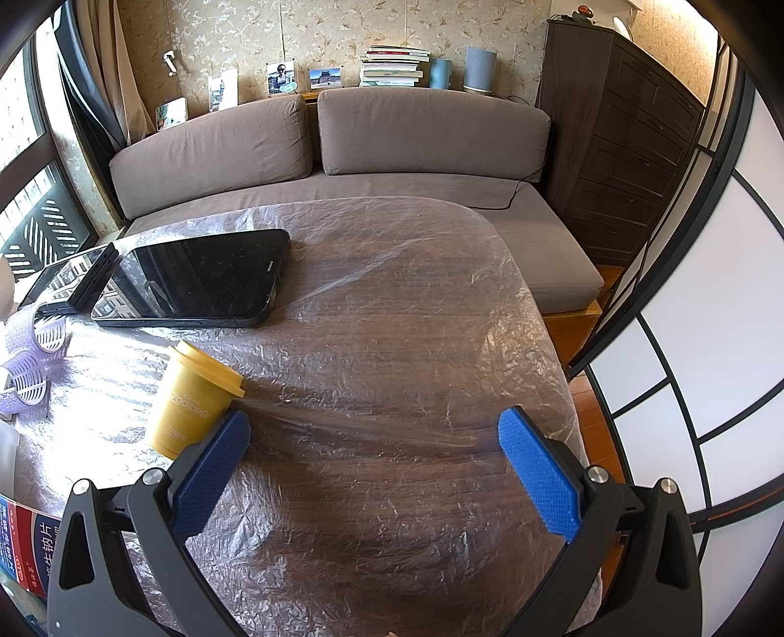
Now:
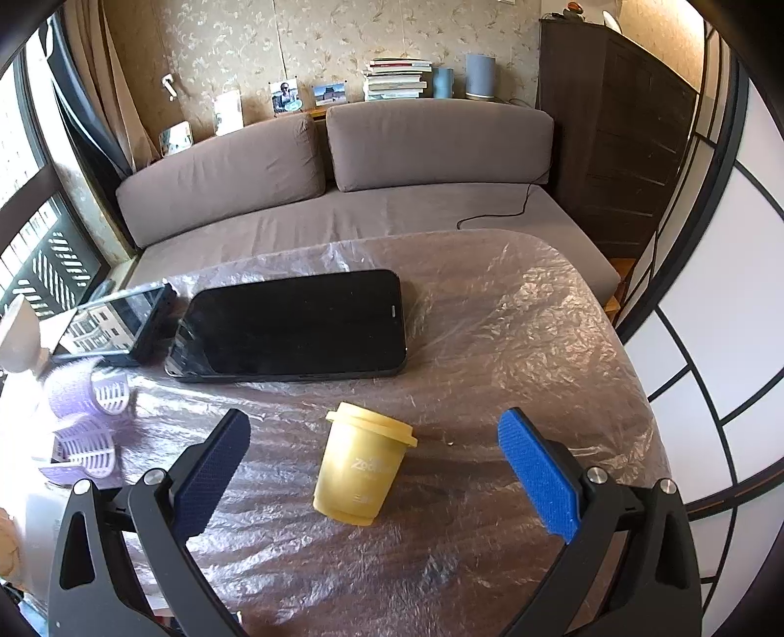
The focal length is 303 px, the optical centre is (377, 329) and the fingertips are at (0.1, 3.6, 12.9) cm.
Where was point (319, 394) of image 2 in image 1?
[190, 339]
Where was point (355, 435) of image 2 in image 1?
[179, 372]
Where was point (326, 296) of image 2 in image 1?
[219, 252]
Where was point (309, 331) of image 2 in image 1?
[196, 282]
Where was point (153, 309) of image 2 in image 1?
[93, 264]
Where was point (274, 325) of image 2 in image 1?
[173, 276]
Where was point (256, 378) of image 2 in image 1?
[148, 323]
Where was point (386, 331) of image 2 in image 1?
[255, 283]
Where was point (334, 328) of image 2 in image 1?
[215, 280]
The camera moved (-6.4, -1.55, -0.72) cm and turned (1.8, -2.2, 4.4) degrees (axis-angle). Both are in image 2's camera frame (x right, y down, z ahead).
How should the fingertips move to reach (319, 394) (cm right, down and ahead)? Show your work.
Match in image 1: (190, 339)
Lens distortion: too large to triangulate
Depth by eye ≈ 14.9 cm
Right of the camera = (x − centre x) × depth / focal length = (319 − 377) × 14.9 / 303 = -2.9 cm
Down from the camera = (y − centre y) × depth / focal length = (394 − 329) × 14.9 / 303 = 3.2 cm
Offset = (right, down, depth) − fingertips = (-2.9, 3.2, 14.9) − (0.1, 3.6, 12.9) = (-3.0, -0.4, 2.0) cm
Would closing now pinch that exact spot? no
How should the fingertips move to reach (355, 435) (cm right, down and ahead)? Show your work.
Match in image 1: (179, 372)
Lens distortion: too large to triangulate
Depth by eye ≈ 10.7 cm
Right of the camera ≈ -0.8 cm
Down from the camera ≈ 3.9 cm
Offset = (right, down, depth) − fingertips = (-0.8, 3.9, 10.7) − (0.1, 3.6, 12.9) = (-0.9, 0.3, -2.2) cm
Would closing now pinch that exact spot? yes
